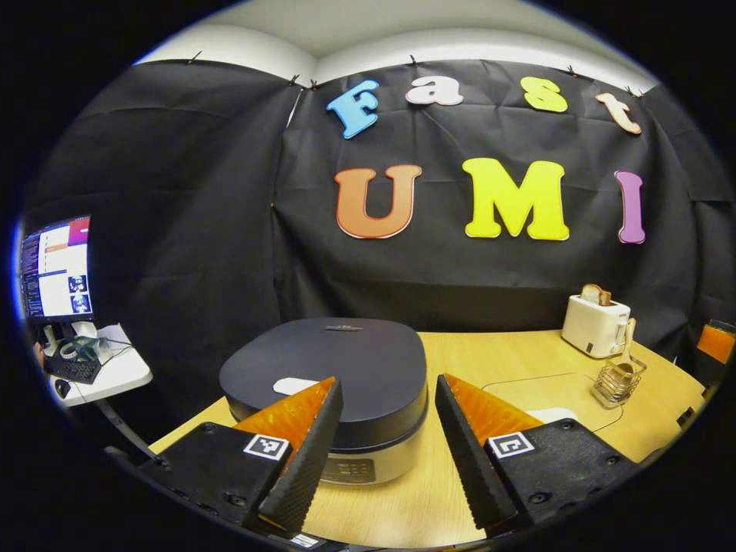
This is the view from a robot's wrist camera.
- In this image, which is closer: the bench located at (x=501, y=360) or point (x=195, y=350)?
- The bench located at (x=501, y=360).
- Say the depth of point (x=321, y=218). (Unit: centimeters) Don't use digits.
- Eighty-four centimetres.
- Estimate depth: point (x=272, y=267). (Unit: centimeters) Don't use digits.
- Ninety-two centimetres.
